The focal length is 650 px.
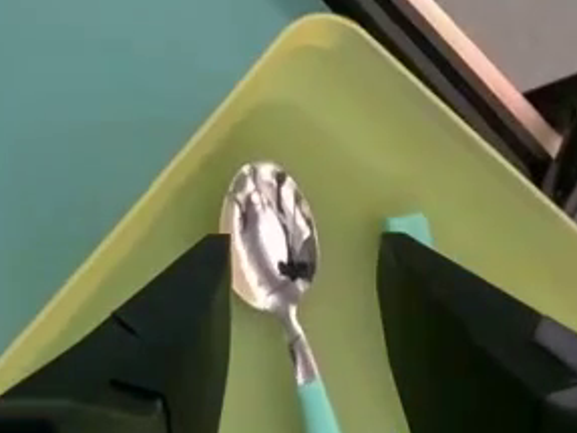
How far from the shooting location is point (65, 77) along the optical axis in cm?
24.5

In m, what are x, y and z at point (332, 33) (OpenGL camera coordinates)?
(0.014, 0.061, -0.215)

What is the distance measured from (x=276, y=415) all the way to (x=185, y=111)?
12.2cm

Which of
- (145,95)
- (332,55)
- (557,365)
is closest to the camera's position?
(557,365)

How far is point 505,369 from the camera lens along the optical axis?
0.223 feet

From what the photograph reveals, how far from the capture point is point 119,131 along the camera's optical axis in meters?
0.25

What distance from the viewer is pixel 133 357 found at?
66 mm

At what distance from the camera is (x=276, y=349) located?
25.7 cm

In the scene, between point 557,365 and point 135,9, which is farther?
point 135,9

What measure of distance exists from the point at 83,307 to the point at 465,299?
182mm

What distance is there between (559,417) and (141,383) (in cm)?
3.8

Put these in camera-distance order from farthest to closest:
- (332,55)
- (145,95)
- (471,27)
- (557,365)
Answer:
(471,27) → (145,95) → (332,55) → (557,365)

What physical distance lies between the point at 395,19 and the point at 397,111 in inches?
2.34

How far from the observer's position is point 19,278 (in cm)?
23.4

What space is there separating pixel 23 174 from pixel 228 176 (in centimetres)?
7.7

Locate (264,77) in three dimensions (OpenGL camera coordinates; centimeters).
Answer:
(-0.9, 4.9, -22.9)

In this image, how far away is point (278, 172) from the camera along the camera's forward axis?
0.23 meters

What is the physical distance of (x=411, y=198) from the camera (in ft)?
0.88

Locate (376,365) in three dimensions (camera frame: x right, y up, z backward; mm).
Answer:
(35, -59, -268)

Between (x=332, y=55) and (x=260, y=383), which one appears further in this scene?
(x=260, y=383)

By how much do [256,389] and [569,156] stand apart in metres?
0.16

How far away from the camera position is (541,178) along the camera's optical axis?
0.28 metres

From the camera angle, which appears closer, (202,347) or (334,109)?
(202,347)
